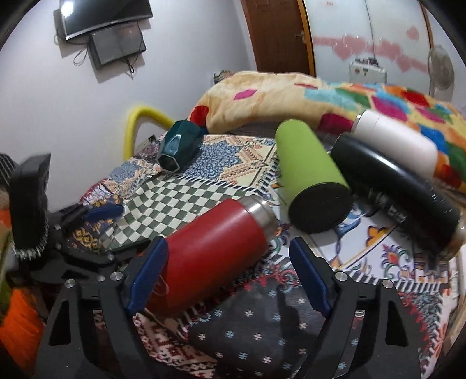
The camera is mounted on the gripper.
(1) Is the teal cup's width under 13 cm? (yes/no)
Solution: Yes.
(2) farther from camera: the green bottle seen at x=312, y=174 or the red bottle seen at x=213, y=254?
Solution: green bottle
